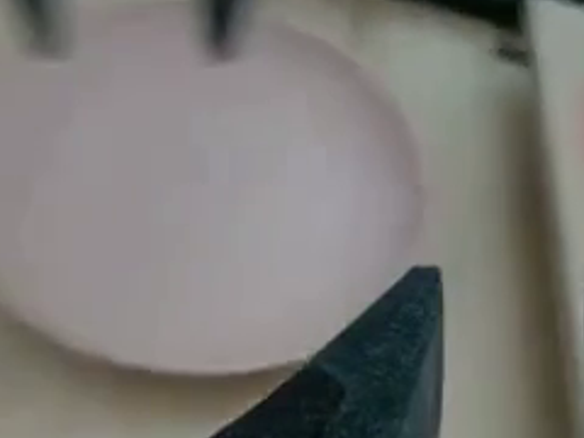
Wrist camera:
**Taking 20 centimeters as the threshold, is the spot at pixel (13, 47) beyond it from the camera? Reply YES or NO.**
YES

**Tell me the distance from the viewpoint to the spot at pixel (273, 246). Roughly is fine.**
34 centimeters

**How far into the scene is the spot at pixel (288, 351), counting from the camera? Roughly is fine.**
30 centimeters

**How far is the spot at pixel (122, 407) from where the picture was taken? Roughly is fine.**
29 centimeters

